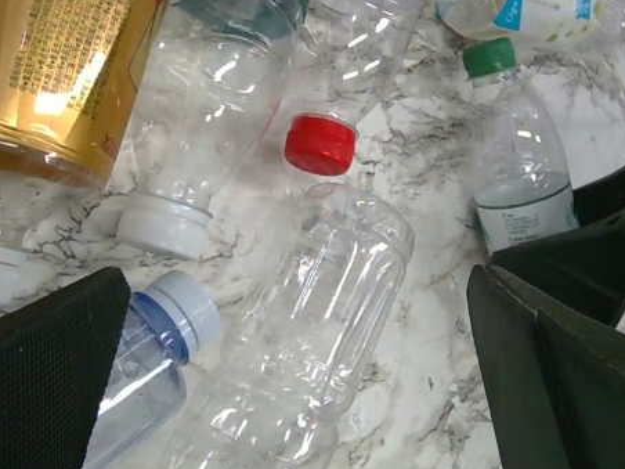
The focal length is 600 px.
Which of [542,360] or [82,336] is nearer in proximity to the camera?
[542,360]

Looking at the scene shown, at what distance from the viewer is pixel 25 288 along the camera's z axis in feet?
0.74

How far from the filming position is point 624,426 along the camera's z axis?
76 millimetres

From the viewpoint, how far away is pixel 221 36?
21.7 cm

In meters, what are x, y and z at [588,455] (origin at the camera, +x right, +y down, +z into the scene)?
(0.040, 0.032, 0.086)

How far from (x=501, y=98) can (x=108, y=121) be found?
0.34m

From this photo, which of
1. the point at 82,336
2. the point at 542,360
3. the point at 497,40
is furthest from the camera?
the point at 497,40

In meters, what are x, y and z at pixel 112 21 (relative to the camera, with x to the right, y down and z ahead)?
(-0.060, -0.064, 0.178)

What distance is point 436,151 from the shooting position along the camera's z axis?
1.290ft

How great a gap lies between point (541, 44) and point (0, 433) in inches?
16.53

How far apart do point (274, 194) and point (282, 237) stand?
0.02 m

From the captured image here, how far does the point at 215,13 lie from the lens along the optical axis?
0.22 meters

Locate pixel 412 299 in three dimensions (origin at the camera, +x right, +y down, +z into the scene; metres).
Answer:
(0.063, 0.040, 0.377)

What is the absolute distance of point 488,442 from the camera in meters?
0.43

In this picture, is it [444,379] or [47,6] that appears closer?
[47,6]

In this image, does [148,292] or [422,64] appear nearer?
[148,292]

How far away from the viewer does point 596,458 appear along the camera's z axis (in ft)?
0.28

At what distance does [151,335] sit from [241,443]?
0.343 feet

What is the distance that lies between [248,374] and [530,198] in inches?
9.65

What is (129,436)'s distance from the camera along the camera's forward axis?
20.7 cm

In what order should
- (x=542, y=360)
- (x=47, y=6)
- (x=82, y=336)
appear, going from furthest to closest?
(x=47, y=6) > (x=82, y=336) > (x=542, y=360)

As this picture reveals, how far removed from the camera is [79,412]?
0.406 feet

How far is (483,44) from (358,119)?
109 millimetres
